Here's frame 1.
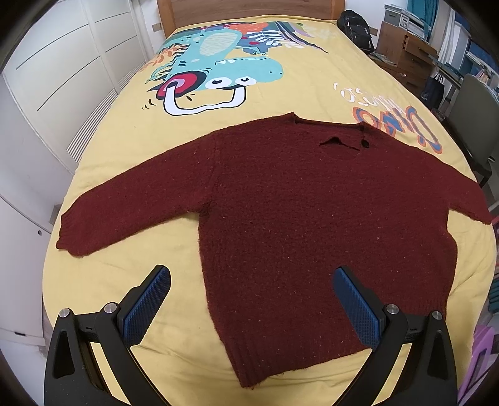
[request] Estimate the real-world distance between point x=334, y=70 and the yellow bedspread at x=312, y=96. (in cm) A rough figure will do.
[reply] 33 cm
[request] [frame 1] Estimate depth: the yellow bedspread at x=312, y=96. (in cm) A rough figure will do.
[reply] 49 cm
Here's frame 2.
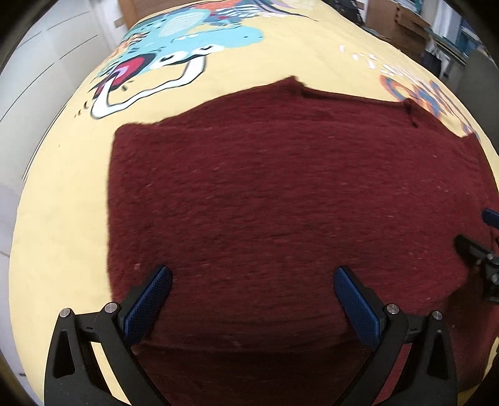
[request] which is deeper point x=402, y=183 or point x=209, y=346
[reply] Point x=402, y=183
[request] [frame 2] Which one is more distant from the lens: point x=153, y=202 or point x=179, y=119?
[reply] Point x=179, y=119
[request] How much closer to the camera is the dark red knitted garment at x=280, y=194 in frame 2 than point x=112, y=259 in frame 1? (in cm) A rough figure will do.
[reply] 16 cm
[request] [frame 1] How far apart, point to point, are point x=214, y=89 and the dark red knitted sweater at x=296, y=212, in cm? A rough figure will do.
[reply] 51 cm
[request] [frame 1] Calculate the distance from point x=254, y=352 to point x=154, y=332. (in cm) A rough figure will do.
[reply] 16 cm
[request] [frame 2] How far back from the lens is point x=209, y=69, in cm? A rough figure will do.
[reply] 22 cm
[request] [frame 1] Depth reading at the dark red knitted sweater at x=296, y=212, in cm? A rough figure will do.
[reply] 29 cm
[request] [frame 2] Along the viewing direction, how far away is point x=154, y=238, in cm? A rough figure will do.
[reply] 11 cm
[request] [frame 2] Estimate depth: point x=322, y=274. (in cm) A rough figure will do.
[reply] 10 cm
